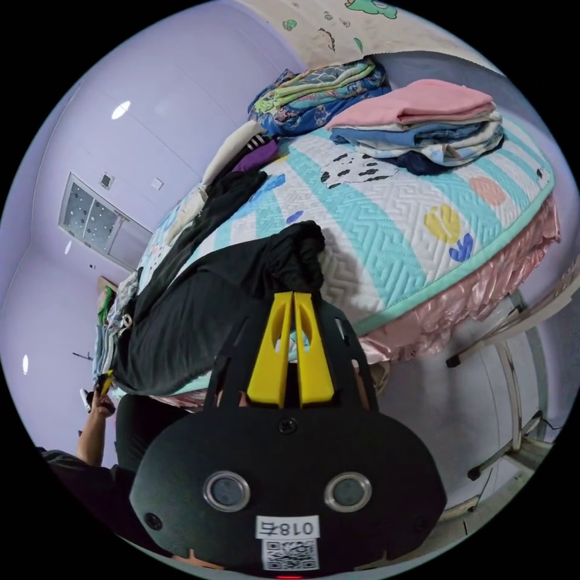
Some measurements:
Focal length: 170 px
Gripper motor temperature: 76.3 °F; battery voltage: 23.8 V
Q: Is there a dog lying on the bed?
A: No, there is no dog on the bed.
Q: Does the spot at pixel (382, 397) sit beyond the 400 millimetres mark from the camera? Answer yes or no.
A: yes
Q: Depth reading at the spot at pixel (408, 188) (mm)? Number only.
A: 179
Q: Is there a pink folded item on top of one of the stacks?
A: Yes, a pink folded item lies on top of one of the stacks.
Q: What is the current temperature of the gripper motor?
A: 76.3 °F
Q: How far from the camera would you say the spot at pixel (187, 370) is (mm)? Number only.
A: 281
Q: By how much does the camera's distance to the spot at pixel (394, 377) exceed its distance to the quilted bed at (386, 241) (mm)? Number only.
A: 373
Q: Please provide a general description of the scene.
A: A gripper with yellow fingers holds black fabric over a bed covered with a quilted, striped spread in white and turquoise. Stacks of folded textiles rest on the bed, and other garments lie along its side. The room has pale lavender walls, and part of a person is visible at the lower left.
